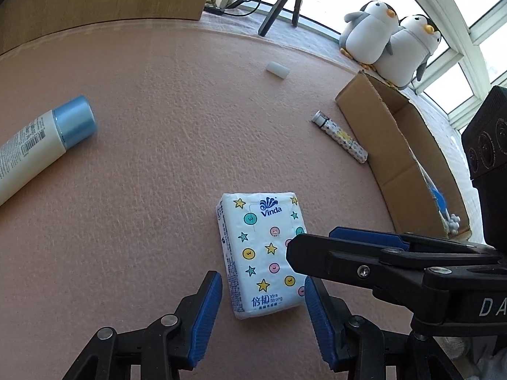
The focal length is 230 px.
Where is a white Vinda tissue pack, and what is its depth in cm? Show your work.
Pixel: (262, 253)
Opposite edges: (256, 193), (275, 312)
Size in pixels = √((275 - 256)² + (312 - 193)²) = 121 px
True size ≈ 7.6 cm
Distance = focal length · true size / size in pixels = 230 · 7.6 / 121 = 14.4 cm
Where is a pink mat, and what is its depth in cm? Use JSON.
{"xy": [153, 187], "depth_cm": 14.9}
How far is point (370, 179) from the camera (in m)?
0.263
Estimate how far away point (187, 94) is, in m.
0.194
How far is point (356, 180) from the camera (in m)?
0.248
